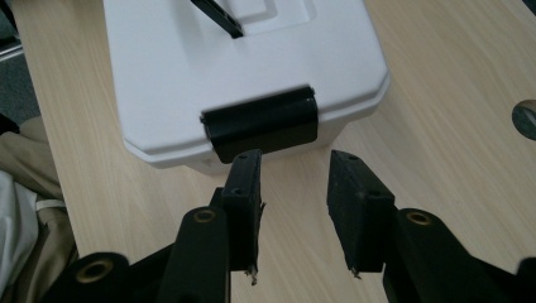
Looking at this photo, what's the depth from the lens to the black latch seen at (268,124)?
165 millimetres
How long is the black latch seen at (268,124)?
66 millimetres
